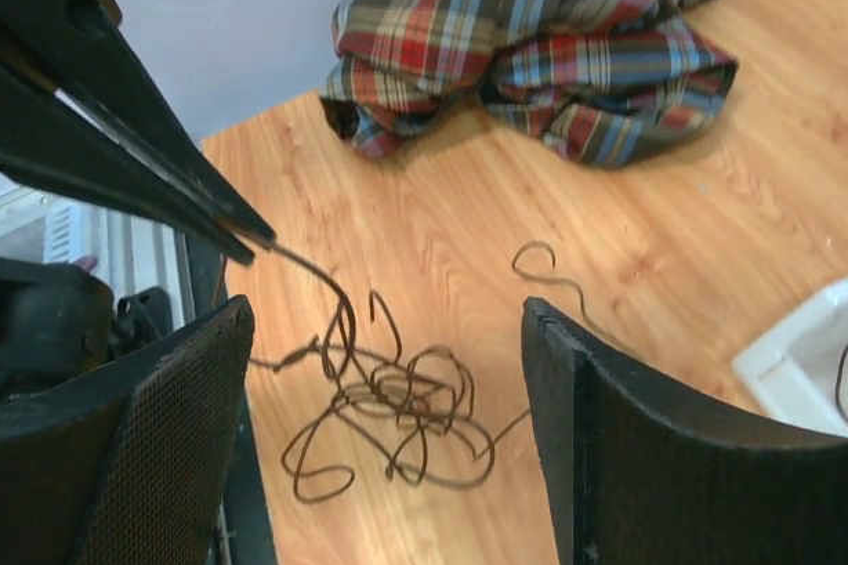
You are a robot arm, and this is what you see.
[request] What's the left-right separation from the fingertips to the plaid cloth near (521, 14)?
a. 0.083 m left
b. 0.083 m right
[reply] b. 0.083 m right
